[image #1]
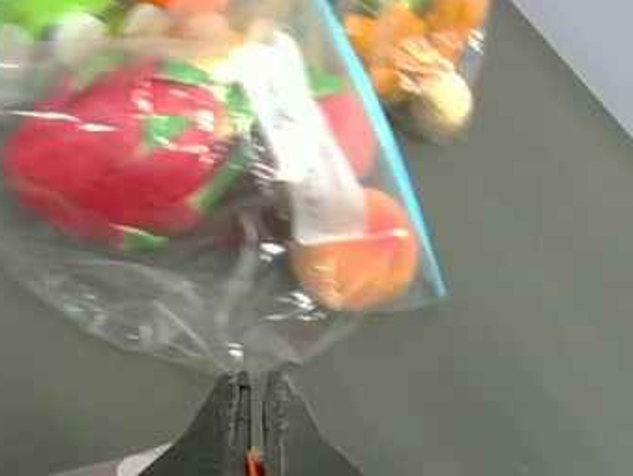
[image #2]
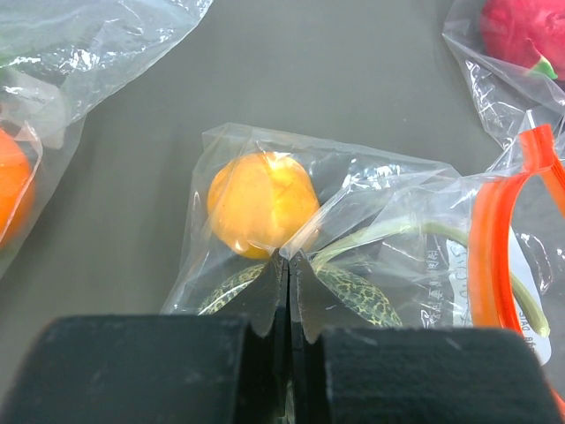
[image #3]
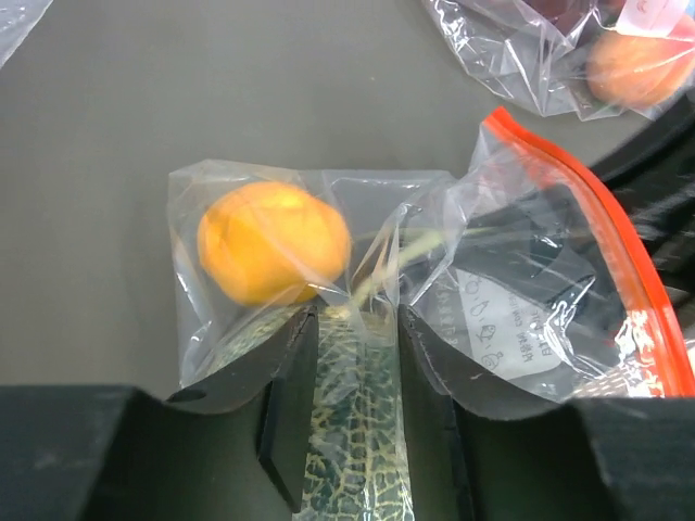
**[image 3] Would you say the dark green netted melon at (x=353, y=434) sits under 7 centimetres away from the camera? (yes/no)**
No.

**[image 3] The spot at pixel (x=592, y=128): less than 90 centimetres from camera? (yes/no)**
Yes.

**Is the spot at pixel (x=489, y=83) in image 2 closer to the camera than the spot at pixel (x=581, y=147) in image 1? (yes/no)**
Yes.

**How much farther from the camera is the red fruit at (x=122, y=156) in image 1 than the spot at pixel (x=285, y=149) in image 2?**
8.5 centimetres.

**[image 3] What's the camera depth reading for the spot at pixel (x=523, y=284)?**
16.9 centimetres.

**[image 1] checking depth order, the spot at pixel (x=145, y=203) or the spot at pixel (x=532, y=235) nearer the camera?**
The spot at pixel (x=145, y=203).

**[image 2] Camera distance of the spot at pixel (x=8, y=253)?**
20.0 centimetres.

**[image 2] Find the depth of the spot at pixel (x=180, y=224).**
24.2 centimetres.

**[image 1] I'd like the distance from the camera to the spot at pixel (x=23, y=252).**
37.1 centimetres.

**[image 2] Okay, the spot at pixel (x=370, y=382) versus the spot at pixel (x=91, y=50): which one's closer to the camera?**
The spot at pixel (x=370, y=382).

